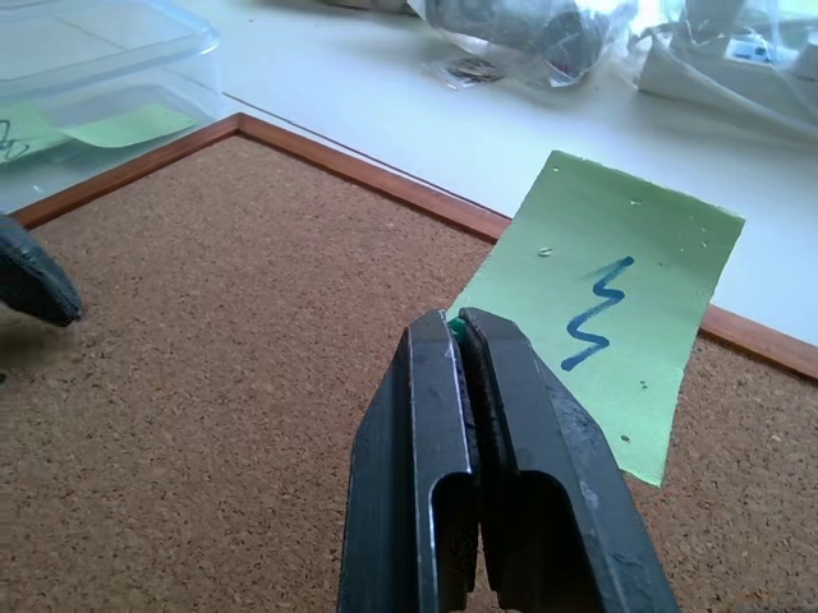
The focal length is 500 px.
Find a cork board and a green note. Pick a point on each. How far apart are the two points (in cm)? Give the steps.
Cork board: pixel (180, 427), depth ≈ 17.0 cm
Green note: pixel (606, 264), depth ≈ 12.9 cm
Difference in the image plane ≈ 13.8 cm
Depth difference = 17.0 − 12.9 = 4.1 cm
Straight-line distance = √(difference in the image plane² + depth difference²) = √(13.8² + 4.1²) = 14.4 cm
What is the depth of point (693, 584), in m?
0.134
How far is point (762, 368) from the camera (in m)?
0.187
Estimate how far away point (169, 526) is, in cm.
14.6
